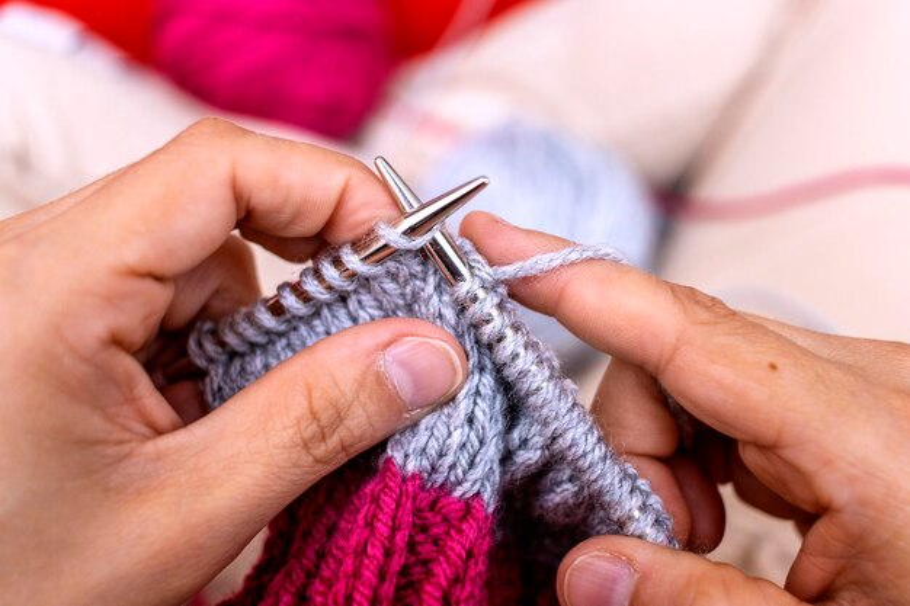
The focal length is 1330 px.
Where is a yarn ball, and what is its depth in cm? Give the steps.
Location: (554, 198)
Opposite edges: (467, 140), (647, 268)
Apparent size = √((647 - 467)² + (268 - 140)²) = 221 px
Actual size ≈ 8.0 cm
Depth = focal length × actual size / apparent size = 1330 × 8.0 / 221 = 48.1 cm
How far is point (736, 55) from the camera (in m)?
0.489
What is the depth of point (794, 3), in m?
0.488
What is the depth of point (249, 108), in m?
0.531
